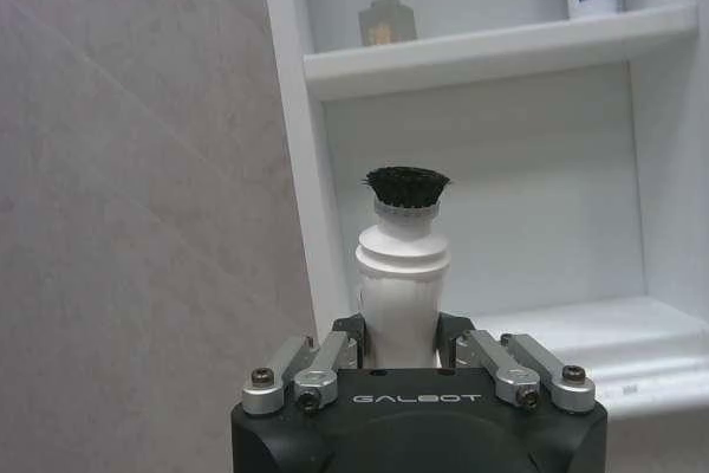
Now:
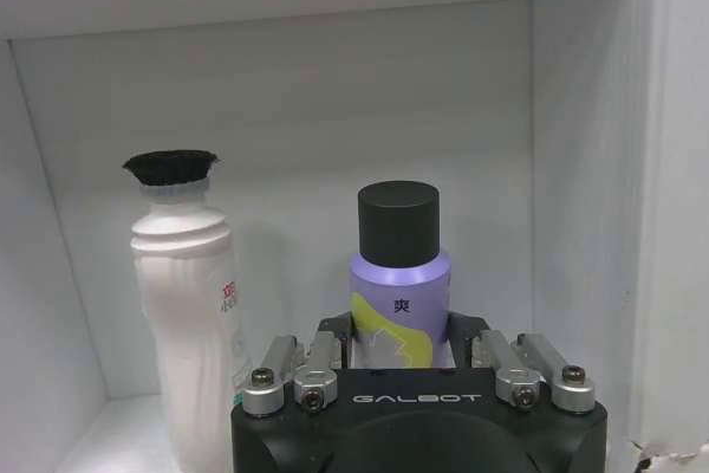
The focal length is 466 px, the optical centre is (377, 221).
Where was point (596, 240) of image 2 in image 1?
[689, 199]
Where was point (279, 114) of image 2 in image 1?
[475, 141]
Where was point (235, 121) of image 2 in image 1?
[448, 146]
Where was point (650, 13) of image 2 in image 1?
out of view
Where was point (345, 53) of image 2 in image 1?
[515, 104]
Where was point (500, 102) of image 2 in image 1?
[612, 129]
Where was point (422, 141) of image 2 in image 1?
[563, 155]
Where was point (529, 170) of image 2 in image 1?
[634, 171]
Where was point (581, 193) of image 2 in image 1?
[676, 173]
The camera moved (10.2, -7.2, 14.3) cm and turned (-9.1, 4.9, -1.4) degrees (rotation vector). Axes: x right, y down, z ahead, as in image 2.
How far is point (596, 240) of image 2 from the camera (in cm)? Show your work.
Same point in image 1: (689, 199)
Lens distortion: small
Without the rotation = (689, 199) rotated by (9.1, -4.9, 1.4) degrees = (641, 134)
Parallax in y = 134 - 240 = -106 px
Pixels from centre = 134 - 221 = -87 px
Depth = (focal length × move down - pixels from centre × move ahead) / parallax = (466 × (-7.2) - (-87) × 14.3) / (-106) = (-3355.2 - (-1244.1)) / (-106) = -2111.1 / (-106) = 19.9 cm
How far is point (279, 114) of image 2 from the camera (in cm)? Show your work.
Same point in image 1: (475, 141)
Lens distortion: small
Without the rotation = (475, 141) rotated by (9.1, -4.9, 1.4) degrees = (440, 66)
Parallax in x = 440 - 279 = 161 px
Pixels from centre = 440 - 377 = 63 px
Depth = (focal length × move right - pixels from centre × move ahead) / parallax = (466 × 10.2 - 63 × 14.3) / 161 = (4753.2 - 900.9) / 161 = 3852.3 / 161 = 23.9 cm
